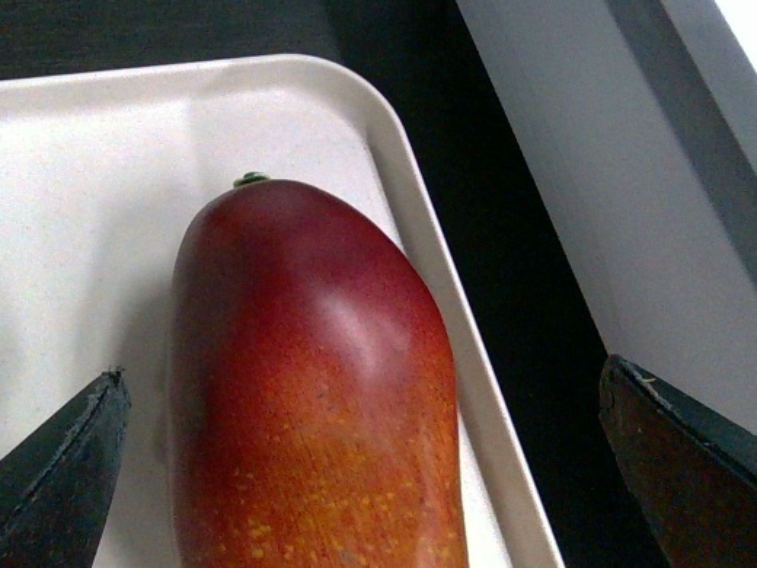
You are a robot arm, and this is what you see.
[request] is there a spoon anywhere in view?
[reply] no, there's no spoon.
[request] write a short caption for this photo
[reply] a robot gripper hovers over a glossy red and orange fruit in a white tray.
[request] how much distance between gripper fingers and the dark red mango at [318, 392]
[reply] It's 0.8 cm.
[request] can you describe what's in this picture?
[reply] a shiny, dark red fruit that looks like a mango sits in a white tray, with its color shifting to speckled orange toward the bottom of the view. two dark gripper fingers poke in from the lower corners. the surface around the tray is dark, and there's a pale grey slanted surface on the right.
